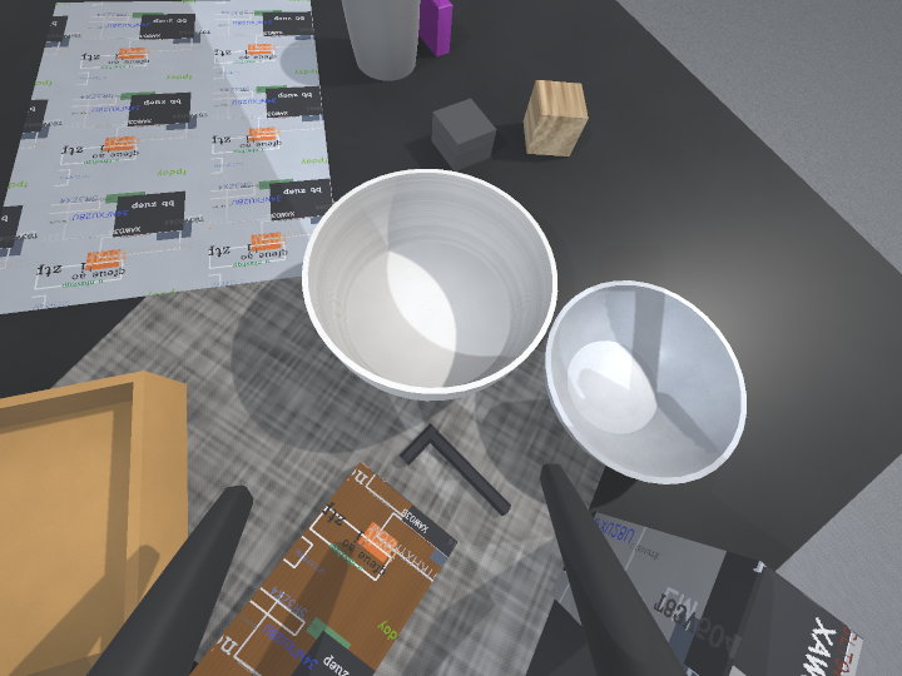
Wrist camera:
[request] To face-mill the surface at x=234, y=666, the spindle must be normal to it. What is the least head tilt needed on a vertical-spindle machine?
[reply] Roughly 10 degrees.
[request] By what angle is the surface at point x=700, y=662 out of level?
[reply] Roughly 90 degrees.
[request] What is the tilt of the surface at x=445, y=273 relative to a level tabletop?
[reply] Roughly 0 degrees.
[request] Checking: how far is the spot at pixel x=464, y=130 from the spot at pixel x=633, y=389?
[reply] Roughly 22 cm.
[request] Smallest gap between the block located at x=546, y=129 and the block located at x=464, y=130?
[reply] Roughly 3 cm.
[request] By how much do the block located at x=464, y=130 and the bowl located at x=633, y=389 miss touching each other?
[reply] Roughly 14 cm.
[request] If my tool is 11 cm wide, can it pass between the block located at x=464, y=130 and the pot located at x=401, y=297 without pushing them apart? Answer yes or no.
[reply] No.
